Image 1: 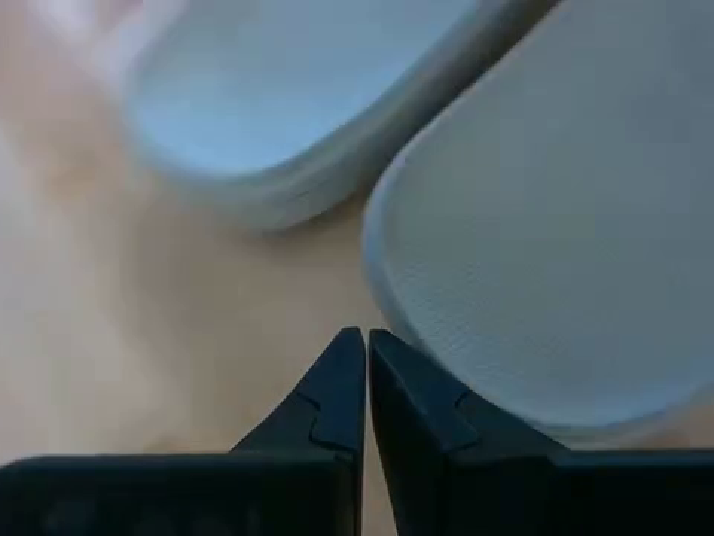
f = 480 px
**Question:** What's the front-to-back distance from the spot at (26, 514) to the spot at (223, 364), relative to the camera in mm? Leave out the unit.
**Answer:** 103

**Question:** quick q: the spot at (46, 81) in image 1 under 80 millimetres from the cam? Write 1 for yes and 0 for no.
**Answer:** 0

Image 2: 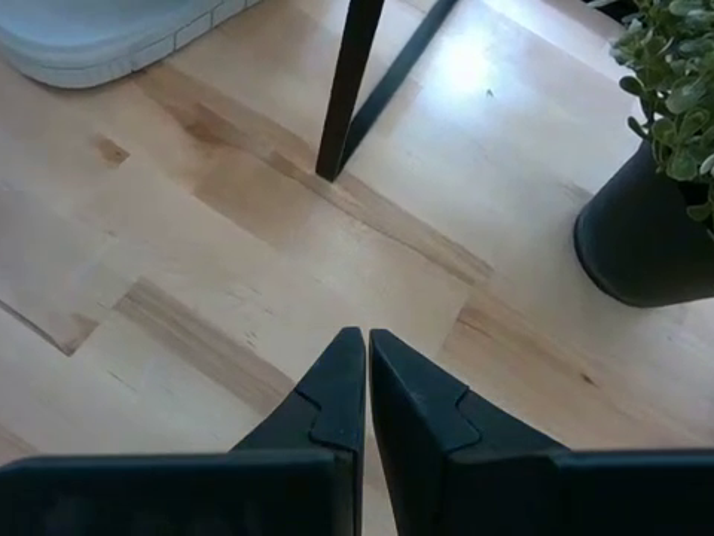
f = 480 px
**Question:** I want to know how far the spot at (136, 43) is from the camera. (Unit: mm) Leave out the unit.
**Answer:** 221

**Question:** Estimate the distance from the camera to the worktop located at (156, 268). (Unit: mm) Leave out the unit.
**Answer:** 207

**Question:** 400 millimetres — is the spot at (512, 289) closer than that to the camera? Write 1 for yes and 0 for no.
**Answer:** 1

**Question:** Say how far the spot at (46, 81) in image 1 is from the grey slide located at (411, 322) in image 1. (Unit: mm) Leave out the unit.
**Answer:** 176

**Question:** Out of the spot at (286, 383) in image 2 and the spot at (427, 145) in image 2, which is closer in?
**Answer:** spot at (286, 383) in image 2

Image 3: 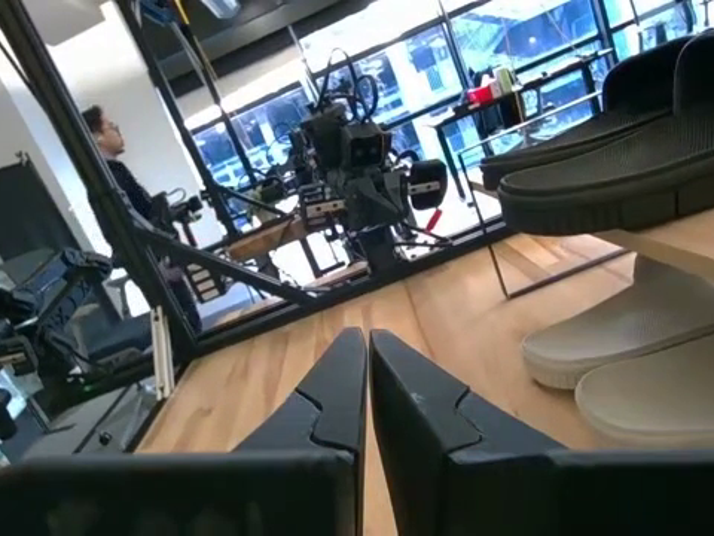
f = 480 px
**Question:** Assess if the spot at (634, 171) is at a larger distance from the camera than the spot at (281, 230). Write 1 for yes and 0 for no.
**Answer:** 0

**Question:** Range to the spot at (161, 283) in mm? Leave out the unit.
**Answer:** 758

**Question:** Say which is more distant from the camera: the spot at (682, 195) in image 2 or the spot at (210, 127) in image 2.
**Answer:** spot at (210, 127) in image 2

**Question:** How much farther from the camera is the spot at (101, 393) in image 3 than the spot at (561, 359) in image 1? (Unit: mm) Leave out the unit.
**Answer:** 729

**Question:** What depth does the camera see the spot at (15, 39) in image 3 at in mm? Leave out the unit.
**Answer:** 608

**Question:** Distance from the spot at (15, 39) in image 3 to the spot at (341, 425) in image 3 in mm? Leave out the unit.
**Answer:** 774

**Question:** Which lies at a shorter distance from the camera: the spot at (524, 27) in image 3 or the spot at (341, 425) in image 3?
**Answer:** spot at (341, 425) in image 3

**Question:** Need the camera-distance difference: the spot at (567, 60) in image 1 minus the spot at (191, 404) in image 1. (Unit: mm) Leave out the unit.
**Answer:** -23

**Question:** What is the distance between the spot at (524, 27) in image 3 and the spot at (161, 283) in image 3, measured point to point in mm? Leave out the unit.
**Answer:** 3582

